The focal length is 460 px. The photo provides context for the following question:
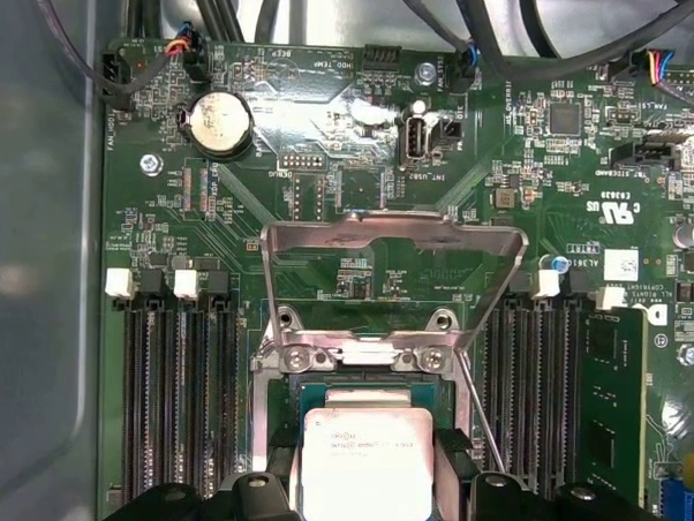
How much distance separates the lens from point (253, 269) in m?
0.16

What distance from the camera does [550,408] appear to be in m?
0.16

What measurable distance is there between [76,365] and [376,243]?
4.23 inches

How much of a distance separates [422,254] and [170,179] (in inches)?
3.63

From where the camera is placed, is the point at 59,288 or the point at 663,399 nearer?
the point at 59,288

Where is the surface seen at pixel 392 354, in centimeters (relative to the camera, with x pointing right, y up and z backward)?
(1.6, -3.2, -15.6)

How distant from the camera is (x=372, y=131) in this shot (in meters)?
0.16

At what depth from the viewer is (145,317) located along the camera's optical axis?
15.2cm

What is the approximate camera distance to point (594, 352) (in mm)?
153

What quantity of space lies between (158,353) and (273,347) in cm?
3.9

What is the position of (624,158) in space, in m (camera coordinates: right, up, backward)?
(0.099, 0.036, -0.163)

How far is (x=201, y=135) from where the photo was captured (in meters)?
0.15

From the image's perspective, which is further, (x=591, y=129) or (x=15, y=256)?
(x=591, y=129)

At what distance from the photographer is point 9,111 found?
11.0 centimetres

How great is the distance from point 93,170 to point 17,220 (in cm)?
4.3

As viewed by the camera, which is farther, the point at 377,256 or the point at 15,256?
the point at 377,256

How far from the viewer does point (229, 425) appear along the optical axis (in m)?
0.15
